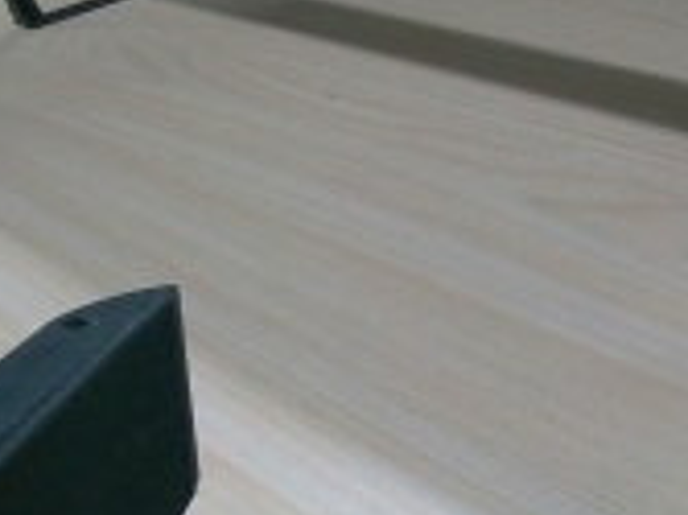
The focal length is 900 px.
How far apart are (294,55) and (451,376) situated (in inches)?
12.10

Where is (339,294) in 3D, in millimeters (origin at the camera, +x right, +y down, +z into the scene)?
(0, 13, 324)

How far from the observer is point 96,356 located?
0.083 m

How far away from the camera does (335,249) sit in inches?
13.83

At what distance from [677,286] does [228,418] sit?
0.507ft

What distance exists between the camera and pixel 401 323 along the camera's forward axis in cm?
30.4

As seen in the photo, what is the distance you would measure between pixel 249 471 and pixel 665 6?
41.4cm

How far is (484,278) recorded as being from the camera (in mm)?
318

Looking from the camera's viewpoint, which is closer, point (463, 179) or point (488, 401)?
point (488, 401)

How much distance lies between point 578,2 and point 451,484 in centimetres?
40.5

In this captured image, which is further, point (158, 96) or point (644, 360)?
point (158, 96)

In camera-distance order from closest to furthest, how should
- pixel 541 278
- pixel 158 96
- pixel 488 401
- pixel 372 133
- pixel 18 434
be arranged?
pixel 18 434 → pixel 488 401 → pixel 541 278 → pixel 372 133 → pixel 158 96

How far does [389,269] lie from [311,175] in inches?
3.49

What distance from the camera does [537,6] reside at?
56.0 cm

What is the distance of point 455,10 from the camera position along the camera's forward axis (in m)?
0.573

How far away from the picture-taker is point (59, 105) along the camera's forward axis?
1.698 feet

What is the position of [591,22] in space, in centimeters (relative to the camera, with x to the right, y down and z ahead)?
(14.9, -14.2, 52.4)

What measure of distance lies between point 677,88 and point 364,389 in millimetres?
254

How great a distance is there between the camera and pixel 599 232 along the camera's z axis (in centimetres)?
33.2

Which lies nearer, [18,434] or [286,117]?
[18,434]

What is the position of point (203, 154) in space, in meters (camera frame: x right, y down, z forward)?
(-0.063, -0.048, 0.439)

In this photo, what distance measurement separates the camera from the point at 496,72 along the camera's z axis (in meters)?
0.477

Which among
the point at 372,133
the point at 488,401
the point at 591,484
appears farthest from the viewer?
the point at 372,133
